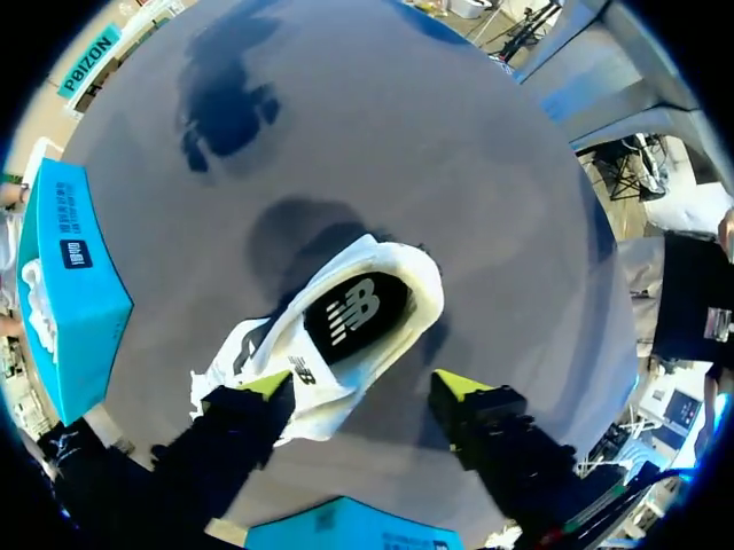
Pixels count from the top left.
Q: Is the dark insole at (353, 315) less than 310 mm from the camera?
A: Yes.
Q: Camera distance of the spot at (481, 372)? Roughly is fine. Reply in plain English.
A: The camera depth at the spot at (481, 372) is 254 mm.
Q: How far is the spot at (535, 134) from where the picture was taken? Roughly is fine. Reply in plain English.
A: Looking through the camera, the spot at (535, 134) is about 237 mm away.
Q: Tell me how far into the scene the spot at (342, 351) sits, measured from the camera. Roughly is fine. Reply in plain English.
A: The distance between the lens and the spot at (342, 351) is 197 mm.
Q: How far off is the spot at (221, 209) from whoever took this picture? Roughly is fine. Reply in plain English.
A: The spot at (221, 209) sits 219 mm from the camera.
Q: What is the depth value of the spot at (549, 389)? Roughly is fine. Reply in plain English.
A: Measured from the camera, the spot at (549, 389) is 269 mm away.
